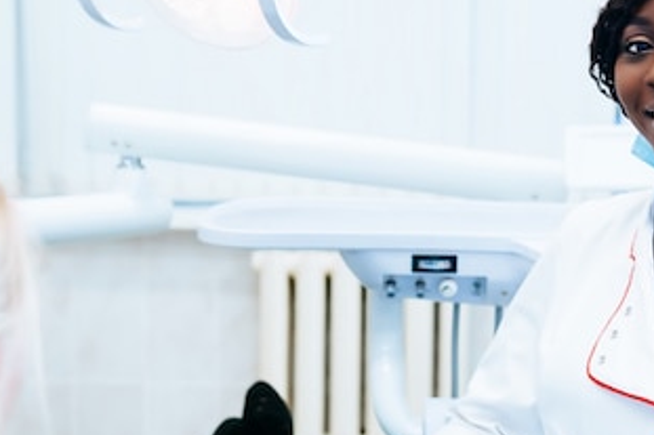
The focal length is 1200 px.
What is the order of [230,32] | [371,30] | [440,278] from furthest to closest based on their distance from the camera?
[371,30] → [440,278] → [230,32]

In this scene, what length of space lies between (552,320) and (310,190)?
1815mm

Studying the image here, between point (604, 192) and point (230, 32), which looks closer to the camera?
point (230, 32)

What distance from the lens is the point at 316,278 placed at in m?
2.98

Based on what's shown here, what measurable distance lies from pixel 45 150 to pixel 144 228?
5.12 feet

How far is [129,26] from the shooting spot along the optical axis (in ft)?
3.80

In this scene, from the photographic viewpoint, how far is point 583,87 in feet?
9.48

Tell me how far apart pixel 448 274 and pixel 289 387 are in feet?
4.98

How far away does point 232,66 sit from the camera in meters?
2.95

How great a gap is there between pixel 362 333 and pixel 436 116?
59 centimetres

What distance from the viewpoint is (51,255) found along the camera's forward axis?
311 cm

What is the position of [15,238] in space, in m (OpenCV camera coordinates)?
(-0.17, 0.01, 0.67)

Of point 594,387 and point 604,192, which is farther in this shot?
point 604,192

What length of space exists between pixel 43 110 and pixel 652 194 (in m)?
2.08

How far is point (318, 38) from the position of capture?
3.35 ft

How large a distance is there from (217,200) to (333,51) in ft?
1.57

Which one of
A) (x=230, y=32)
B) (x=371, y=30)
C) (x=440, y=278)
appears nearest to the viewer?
(x=230, y=32)

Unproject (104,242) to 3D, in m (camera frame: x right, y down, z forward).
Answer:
(-0.57, 0.06, 3.11)

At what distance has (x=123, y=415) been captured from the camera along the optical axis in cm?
316

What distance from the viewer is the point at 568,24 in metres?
2.88

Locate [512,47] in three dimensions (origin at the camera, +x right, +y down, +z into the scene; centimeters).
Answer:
(45, -42, 290)

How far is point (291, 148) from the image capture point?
4.92ft
